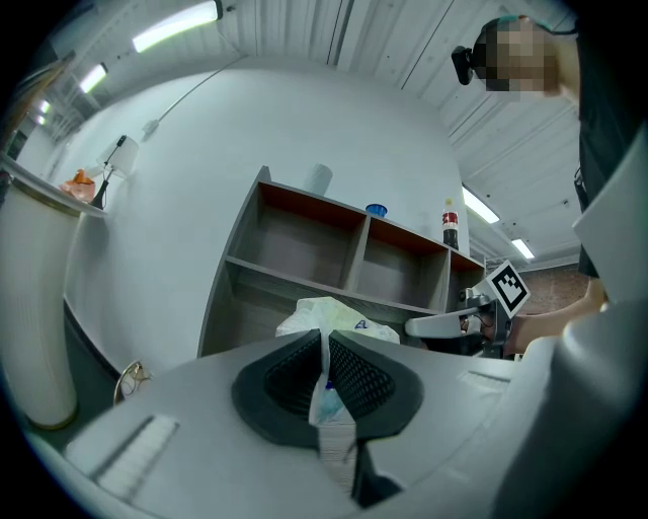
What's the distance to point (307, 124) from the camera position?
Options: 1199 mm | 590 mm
590 mm
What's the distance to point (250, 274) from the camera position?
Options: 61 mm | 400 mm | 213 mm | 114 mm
400 mm
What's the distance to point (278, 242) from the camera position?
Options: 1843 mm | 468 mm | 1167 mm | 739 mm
468 mm
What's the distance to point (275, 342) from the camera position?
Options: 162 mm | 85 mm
85 mm
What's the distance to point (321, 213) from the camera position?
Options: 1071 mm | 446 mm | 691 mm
446 mm
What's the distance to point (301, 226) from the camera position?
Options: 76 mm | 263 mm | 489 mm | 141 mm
489 mm
